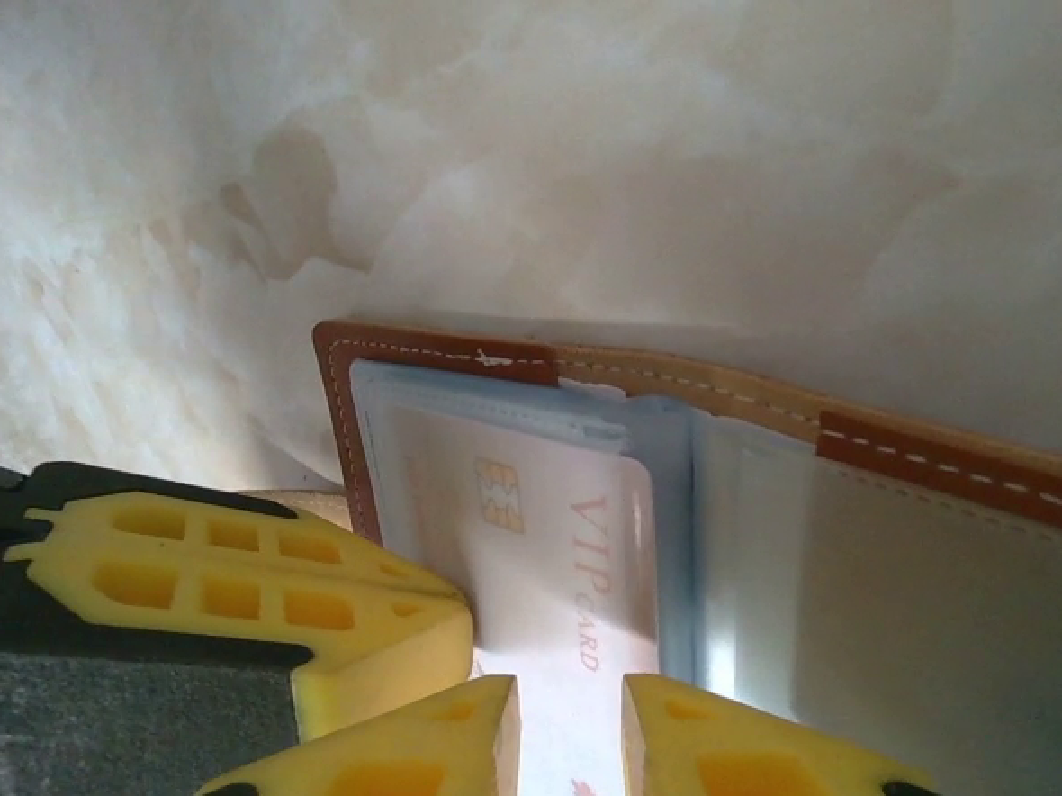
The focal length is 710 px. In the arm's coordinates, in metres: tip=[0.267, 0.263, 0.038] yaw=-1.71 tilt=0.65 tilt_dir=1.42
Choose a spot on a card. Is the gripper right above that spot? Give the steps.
Card: at (567, 541)
Going straight down, the gripper lands at: (625, 653)
Error right in the picture ≈ -0.011 m
Error up in the picture ≈ 0.015 m
Picture right, in the arm's axes = (cos(yaw), sin(yaw)) = (cos(-1.71), sin(-1.71)) = (-0.139, -0.990)
Picture up, in the arm's axes = (-sin(yaw), cos(yaw)) = (0.990, -0.139)
Move = error right × picture right + error up × picture up = -0.011 × (-0.139, -0.990) + 0.015 × (0.990, -0.139) = (0.016, 0.009) m
New position = tip + move = (0.267, 0.263) + (0.016, 0.009) = (0.283, 0.272) m
Distance to move = √(0.016² + 0.009²) = 0.018 m
Lined up (within 0.02 m)? 0.018 < 0.02, so yes
